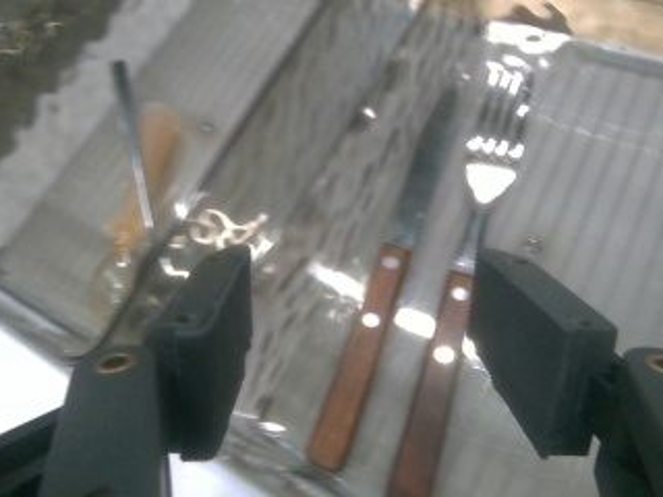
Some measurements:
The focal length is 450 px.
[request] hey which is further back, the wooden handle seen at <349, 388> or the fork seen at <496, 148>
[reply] Probably the fork.
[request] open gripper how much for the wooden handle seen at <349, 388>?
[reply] Something like 0.014 m.
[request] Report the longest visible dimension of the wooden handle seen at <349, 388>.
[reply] 0.102 m or so.
